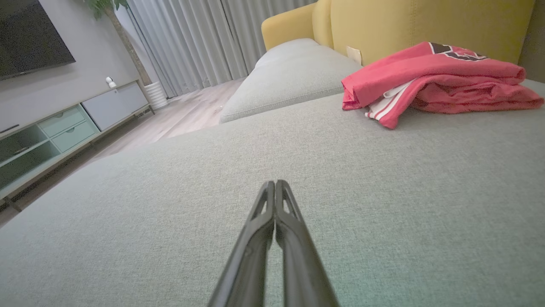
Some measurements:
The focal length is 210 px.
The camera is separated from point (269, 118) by 40.9cm.
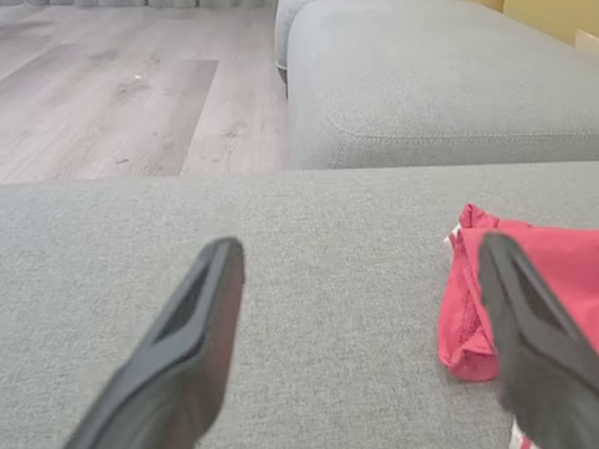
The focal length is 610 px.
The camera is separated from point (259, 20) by 330.2cm.
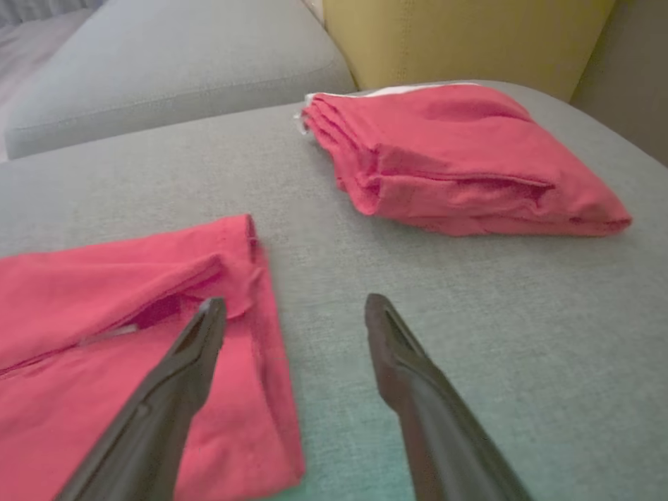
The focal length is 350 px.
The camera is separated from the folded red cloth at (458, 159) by 19.1cm.
